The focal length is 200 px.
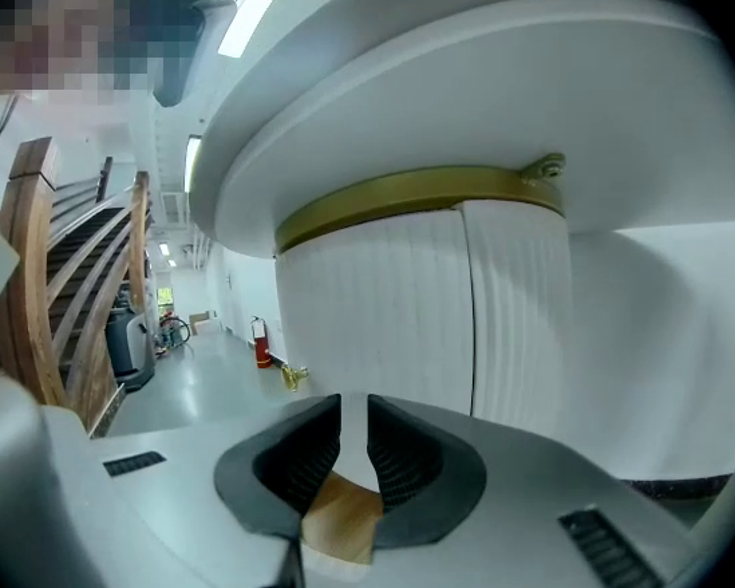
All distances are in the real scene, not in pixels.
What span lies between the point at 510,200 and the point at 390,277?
0.089m

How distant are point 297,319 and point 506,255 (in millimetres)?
156

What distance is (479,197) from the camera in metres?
0.103

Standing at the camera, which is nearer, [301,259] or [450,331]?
[450,331]

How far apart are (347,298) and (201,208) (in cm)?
14.0

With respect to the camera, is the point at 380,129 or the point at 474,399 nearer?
the point at 380,129

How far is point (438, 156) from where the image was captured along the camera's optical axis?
3.67 inches

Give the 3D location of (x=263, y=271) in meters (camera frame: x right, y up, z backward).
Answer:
(-0.891, 0.201, -1.605)

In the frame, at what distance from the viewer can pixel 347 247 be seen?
0.123 m

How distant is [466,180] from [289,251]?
0.136 metres

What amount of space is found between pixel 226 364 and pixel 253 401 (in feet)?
2.920

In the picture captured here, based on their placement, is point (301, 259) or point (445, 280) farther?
point (301, 259)

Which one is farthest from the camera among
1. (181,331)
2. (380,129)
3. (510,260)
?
(181,331)

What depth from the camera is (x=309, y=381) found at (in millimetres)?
162

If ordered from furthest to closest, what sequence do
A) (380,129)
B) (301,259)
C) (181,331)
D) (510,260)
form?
1. (181,331)
2. (301,259)
3. (510,260)
4. (380,129)

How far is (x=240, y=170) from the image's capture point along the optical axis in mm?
89

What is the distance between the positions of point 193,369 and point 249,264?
3.976ft

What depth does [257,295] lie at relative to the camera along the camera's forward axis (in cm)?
175.3

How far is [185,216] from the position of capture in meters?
2.650

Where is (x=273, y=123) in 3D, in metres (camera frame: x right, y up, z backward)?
(-0.040, 0.076, -0.070)

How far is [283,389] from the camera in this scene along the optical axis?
4.004ft

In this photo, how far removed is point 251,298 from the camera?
1.940 metres

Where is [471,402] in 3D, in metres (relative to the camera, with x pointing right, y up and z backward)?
(0.067, -0.068, -0.112)
